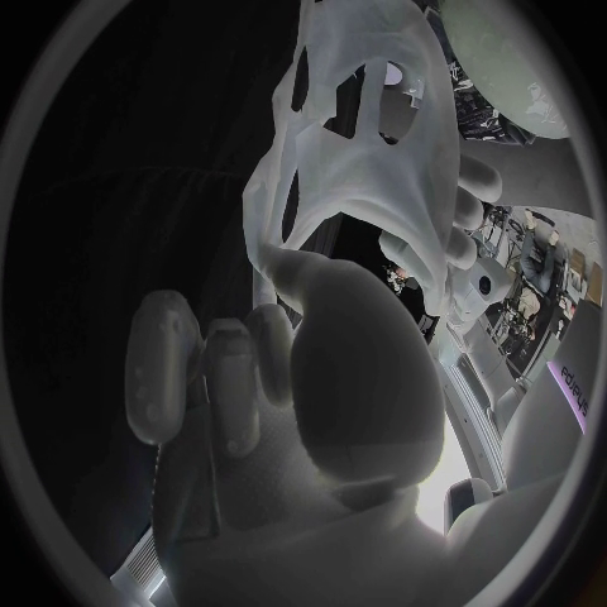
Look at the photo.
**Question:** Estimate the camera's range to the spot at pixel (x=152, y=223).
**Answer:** 27.7 cm

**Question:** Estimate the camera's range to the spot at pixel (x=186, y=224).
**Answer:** 36.6 cm

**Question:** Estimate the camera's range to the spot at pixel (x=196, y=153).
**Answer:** 30.6 cm

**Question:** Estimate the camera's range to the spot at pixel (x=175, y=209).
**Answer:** 31.8 cm

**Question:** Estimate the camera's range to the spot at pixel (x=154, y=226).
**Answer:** 28.5 cm

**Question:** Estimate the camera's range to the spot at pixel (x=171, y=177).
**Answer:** 27.7 cm

